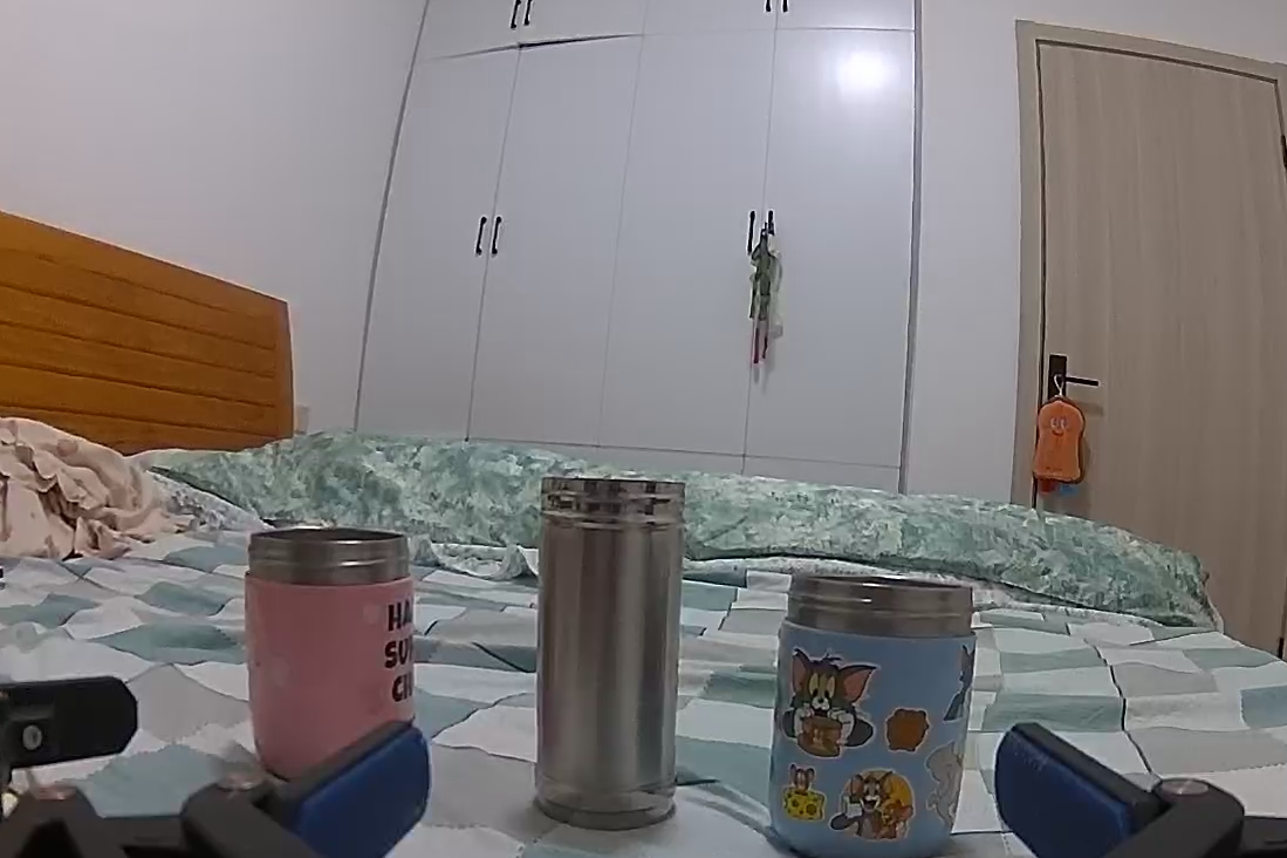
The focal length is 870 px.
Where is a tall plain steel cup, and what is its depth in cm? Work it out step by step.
Position in the image: (613, 646)
Edges: (537, 650), (680, 654)
Apparent size = √((680 - 537)² + (654 - 650)²) = 143 px
Actual size ≈ 6.2 cm
Distance = focal length × actual size / apparent size = 870 × 6.2 / 143 = 37.7 cm
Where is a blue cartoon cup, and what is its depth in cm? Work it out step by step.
Position in the image: (876, 721)
Edges: (774, 714), (966, 731)
Apparent size = √((966 - 774)² + (731 - 714)²) = 193 px
Actual size ≈ 7.8 cm
Distance = focal length × actual size / apparent size = 870 × 7.8 / 193 = 35.2 cm
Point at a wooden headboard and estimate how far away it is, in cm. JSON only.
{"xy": [9, 335], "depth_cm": 125.9}
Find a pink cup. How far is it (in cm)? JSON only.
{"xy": [331, 652], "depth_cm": 35.1}
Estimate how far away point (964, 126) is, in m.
2.303
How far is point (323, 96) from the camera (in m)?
2.275
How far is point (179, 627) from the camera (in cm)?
57.6
